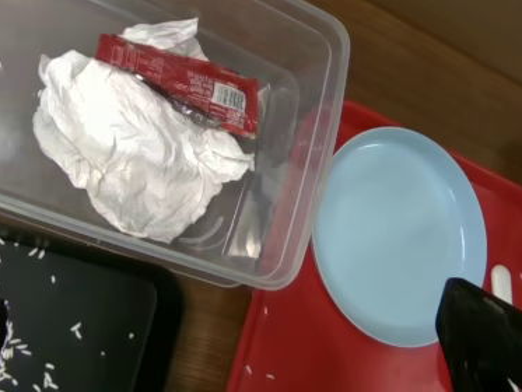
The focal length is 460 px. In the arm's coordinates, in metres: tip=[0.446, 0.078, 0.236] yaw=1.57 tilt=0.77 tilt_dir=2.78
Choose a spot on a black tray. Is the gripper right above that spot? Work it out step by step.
Black tray: at (114, 293)
Where the gripper would land: (107, 272)
Gap right in the picture ≈ 0.006 m
Gap up in the picture ≈ -0.014 m
Picture right, in the arm's axes = (cos(yaw), sin(yaw)) = (cos(1.57), sin(1.57)) = (0.001, 1.000)
Picture up, in the arm's axes = (-sin(yaw), cos(yaw)) = (-1.000, 0.001)
Move = gap right × picture right + gap up × picture up = 0.006 × (0.001, 1.000) + (-0.014) × (-1.000, 0.001) = (0.014, 0.006) m
Goal = tip + move = (0.446, 0.078) + (0.014, 0.006) = (0.460, 0.084) m
Length of the move = √(0.014² + 0.006²) = 0.015 m
Lined up (within 0.02 m)? 0.015 < 0.02, so yes
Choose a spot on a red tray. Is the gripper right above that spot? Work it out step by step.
Red tray: at (307, 352)
Where the gripper would land: (107, 272)
Gap right in the picture ≈ 0.157 m
Gap up in the picture ≈ -0.061 m
Picture right, in the arm's axes = (cos(yaw), sin(yaw)) = (cos(1.57), sin(1.57)) = (0.001, 1.000)
Picture up, in the arm's axes = (-sin(yaw), cos(yaw)) = (-1.000, 0.001)
Move = gap right × picture right + gap up × picture up = 0.157 × (0.001, 1.000) + (-0.061) × (-1.000, 0.001) = (0.061, 0.157) m
Goal = tip + move = (0.446, 0.078) + (0.061, 0.157) = (0.507, 0.235) m
Length of the move = √(0.061² + 0.157²) = 0.168 m
Lined up (within 0.02 m)? 0.168 ≥ 0.02, so no
